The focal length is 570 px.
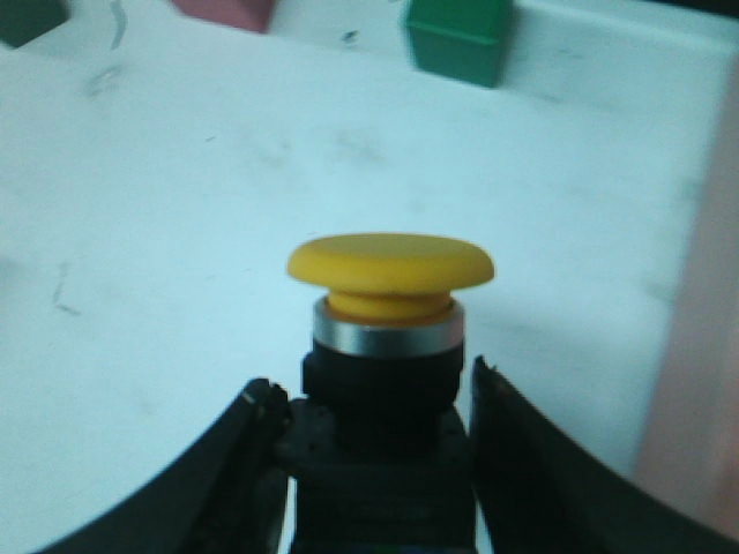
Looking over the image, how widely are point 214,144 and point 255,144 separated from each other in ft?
0.087

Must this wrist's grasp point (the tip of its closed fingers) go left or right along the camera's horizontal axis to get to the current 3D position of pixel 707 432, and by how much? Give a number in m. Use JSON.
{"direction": "right", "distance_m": 0.114}

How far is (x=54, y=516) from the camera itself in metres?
0.332

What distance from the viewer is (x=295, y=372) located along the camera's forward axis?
319 mm

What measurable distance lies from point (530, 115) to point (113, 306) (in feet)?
0.871

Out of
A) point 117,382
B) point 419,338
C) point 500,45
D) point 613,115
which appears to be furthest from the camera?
point 117,382

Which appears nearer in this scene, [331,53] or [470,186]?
[470,186]

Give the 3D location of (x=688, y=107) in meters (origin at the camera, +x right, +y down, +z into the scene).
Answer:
(0.167, -0.081, 0.297)

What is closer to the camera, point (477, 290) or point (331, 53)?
point (477, 290)

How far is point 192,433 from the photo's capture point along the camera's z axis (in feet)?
1.063

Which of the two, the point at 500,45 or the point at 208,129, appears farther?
the point at 208,129

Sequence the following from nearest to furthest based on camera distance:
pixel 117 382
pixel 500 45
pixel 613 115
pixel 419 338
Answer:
pixel 419 338
pixel 500 45
pixel 613 115
pixel 117 382

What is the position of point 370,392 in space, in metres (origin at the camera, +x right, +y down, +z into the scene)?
(0.001, 0.022, 0.098)

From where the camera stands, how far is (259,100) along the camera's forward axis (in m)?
0.344

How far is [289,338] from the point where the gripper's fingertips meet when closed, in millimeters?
211

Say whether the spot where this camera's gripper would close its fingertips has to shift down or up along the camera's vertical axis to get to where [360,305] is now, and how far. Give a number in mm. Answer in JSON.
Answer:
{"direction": "up", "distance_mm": 25}

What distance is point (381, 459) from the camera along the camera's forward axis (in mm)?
96

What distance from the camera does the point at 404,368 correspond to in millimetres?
97

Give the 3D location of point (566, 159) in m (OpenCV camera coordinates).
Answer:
(0.107, -0.056, 0.306)

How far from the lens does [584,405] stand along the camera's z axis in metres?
0.288

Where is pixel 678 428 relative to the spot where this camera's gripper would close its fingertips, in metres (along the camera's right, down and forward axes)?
(0.121, 0.033, 0.111)

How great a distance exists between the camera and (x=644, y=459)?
262 millimetres

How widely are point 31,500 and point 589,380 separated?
322 mm

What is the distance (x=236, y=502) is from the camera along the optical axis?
7.2cm

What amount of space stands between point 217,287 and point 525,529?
28.9 cm

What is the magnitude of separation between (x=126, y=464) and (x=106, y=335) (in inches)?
2.97

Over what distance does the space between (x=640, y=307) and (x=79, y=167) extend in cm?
33.7
